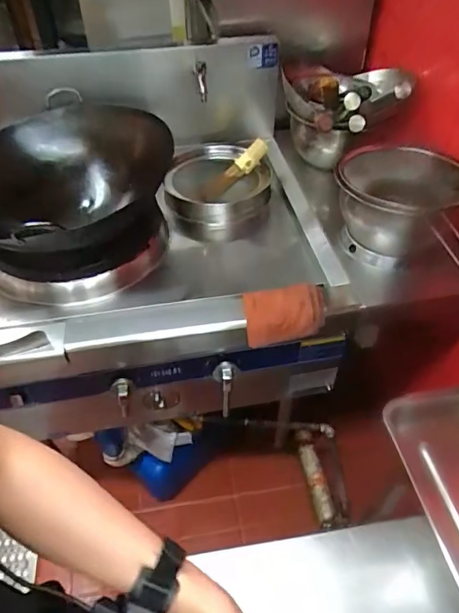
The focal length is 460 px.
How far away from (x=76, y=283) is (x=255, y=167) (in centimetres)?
64.4

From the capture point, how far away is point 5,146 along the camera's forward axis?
1.18 meters

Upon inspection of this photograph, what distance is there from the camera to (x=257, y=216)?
132.4 cm

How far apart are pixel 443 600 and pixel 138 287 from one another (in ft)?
2.67

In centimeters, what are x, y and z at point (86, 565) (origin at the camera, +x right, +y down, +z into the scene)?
(-12.1, 21.7, 38.3)

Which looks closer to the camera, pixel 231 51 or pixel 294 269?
pixel 231 51

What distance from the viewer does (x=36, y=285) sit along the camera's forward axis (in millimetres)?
1026

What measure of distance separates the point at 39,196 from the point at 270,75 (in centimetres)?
72.3

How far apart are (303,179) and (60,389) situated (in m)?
0.90

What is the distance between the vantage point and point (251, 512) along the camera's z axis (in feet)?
4.79

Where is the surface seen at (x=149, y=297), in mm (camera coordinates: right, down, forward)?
(-187, -20, 1061)

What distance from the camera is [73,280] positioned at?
1.02 m

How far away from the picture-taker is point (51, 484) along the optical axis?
1.234ft

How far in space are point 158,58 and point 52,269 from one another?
61.2cm

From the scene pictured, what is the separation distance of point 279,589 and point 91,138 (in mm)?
1102

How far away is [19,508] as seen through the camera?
14.55 inches

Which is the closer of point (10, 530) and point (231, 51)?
point (10, 530)

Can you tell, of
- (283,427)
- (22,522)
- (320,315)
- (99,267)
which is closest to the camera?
(22,522)

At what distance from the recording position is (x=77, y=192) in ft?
3.87

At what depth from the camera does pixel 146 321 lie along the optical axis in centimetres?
94.1

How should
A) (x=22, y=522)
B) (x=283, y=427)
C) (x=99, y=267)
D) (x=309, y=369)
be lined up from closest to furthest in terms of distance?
(x=22, y=522) < (x=99, y=267) < (x=309, y=369) < (x=283, y=427)

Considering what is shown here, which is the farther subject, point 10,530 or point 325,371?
point 325,371

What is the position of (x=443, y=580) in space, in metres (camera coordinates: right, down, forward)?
(0.286, 0.367, 0.610)
